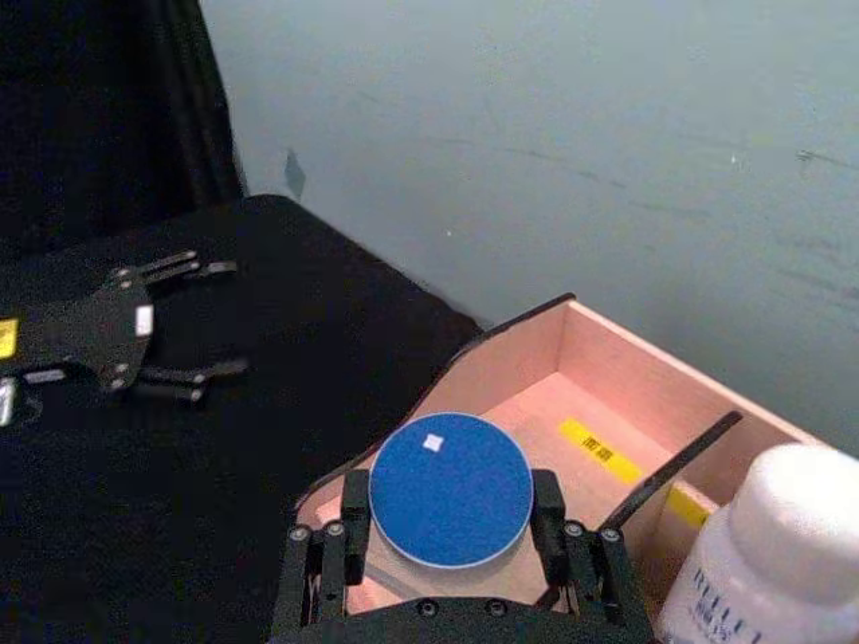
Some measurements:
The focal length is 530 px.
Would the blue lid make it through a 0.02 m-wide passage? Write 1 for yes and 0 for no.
0
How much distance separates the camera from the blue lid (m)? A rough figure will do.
0.15 m.
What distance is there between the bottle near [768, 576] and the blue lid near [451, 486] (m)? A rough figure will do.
0.09 m.
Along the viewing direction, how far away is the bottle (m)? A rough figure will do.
0.14 m.
